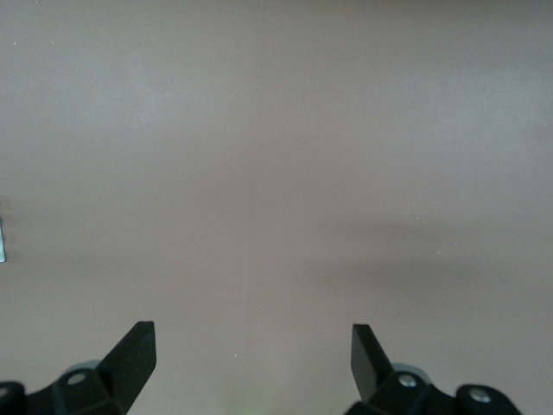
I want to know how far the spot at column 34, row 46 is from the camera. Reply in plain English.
From where the picture was taken, the spot at column 34, row 46 is about 529 mm away.
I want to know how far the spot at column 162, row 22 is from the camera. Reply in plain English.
From where the picture was taken, the spot at column 162, row 22 is about 525 mm away.
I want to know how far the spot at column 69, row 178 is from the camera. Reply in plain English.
From where the picture was taken, the spot at column 69, row 178 is about 569 mm away.
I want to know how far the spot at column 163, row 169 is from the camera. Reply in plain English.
From where the picture was taken, the spot at column 163, row 169 is about 569 mm away.
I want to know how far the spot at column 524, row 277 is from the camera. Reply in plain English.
From where the picture was taken, the spot at column 524, row 277 is about 617 mm away.
